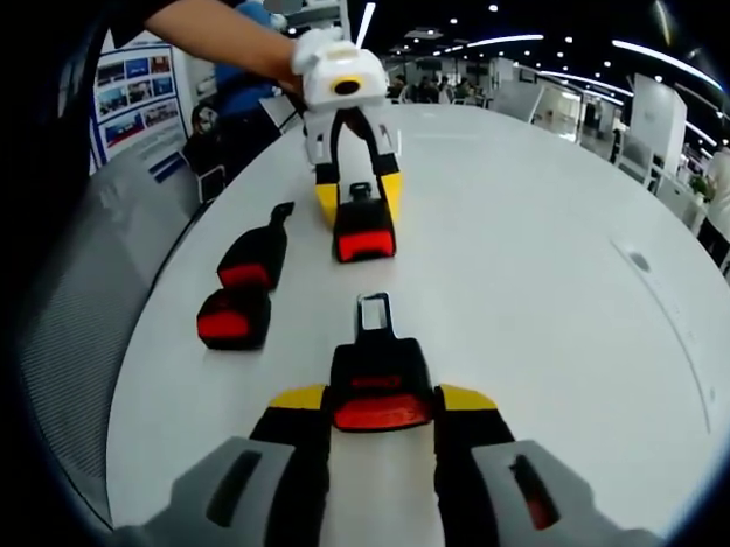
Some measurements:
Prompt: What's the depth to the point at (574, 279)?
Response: 164mm

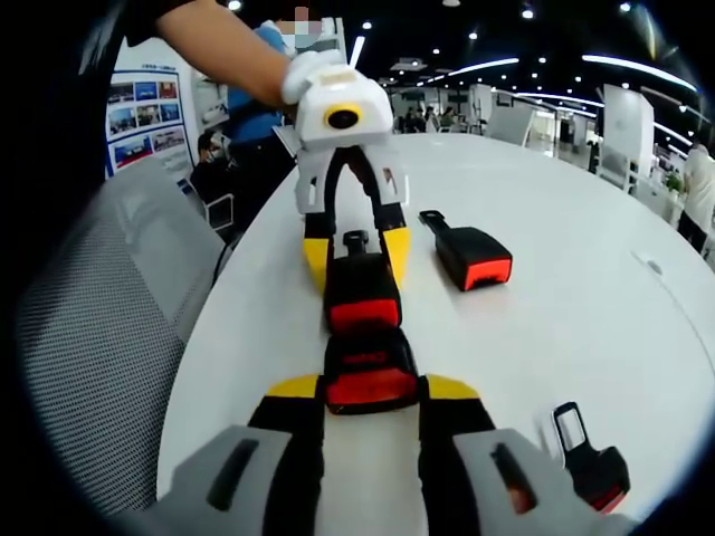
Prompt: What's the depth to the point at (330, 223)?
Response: 191mm

